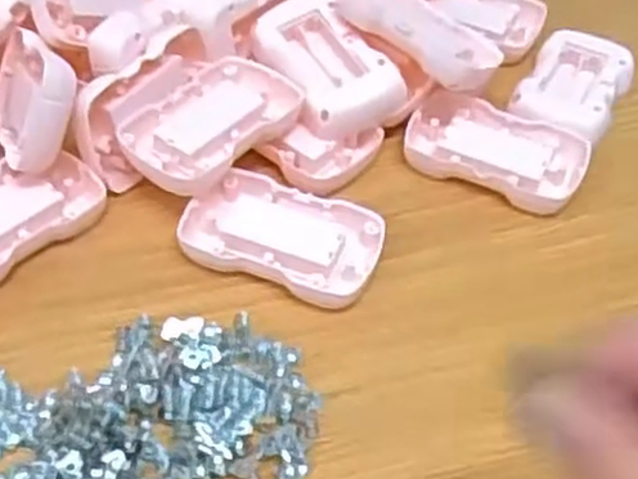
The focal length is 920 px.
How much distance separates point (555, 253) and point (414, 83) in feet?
0.385

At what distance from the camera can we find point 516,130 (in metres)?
0.476

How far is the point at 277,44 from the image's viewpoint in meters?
0.479

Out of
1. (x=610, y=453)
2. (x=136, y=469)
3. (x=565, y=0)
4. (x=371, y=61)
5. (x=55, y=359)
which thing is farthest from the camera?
(x=565, y=0)

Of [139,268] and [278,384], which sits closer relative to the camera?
[278,384]

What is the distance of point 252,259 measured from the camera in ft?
1.339

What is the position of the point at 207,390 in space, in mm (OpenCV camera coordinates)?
(-44, 60, 365)

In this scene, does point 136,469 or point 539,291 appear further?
point 539,291

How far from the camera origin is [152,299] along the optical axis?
403mm

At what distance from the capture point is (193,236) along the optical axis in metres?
0.414

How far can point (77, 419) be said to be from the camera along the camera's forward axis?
35.0 centimetres

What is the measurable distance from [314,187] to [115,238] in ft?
0.326

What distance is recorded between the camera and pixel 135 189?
445 millimetres

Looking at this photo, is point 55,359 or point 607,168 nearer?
point 55,359

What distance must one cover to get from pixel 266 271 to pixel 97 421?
0.100 meters

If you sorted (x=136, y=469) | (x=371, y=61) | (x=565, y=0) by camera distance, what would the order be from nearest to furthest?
1. (x=136, y=469)
2. (x=371, y=61)
3. (x=565, y=0)

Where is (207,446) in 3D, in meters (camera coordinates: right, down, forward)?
(-0.042, 0.079, 0.349)

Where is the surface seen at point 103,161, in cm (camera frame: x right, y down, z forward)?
(-10.4, -3.7, 43.8)

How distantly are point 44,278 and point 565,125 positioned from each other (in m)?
0.271

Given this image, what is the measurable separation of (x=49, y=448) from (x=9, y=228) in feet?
0.377

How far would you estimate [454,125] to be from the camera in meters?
0.475

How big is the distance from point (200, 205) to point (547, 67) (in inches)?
8.66

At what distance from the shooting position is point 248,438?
355 mm
